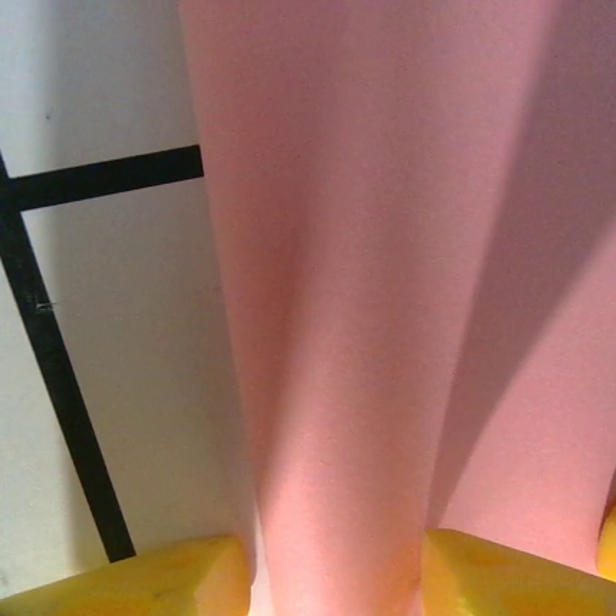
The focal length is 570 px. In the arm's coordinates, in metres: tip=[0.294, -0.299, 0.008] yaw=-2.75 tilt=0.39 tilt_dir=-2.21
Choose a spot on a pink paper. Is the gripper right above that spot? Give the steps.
Pink paper: pixel (465, 193)
Where the gripper would land: (323, 554)
Gap right in the picture ~ 0.022 m
Gap up in the picture ~ 0.058 m
Picture right, in the arm's axes = (cos(yaw), sin(yaw)) = (cos(-2.75), sin(-2.75)) = (-0.924, -0.382)
Picture up, in the arm's axes = (-sin(yaw), cos(yaw)) = (0.382, -0.924)
Move = gap right * picture right + gap up * picture up = 0.022 * (-0.924, -0.382) + 0.058 * (0.382, -0.924) = (0.002, -0.062) m
New position = tip + move = (0.294, -0.299) + (0.002, -0.062) = (0.296, -0.361) m
Length of the move = sqrt(0.002**2 + (-0.062)**2) = 0.062 m
Lined up (within 0.02 m)? 0.062 >= 0.02, so no
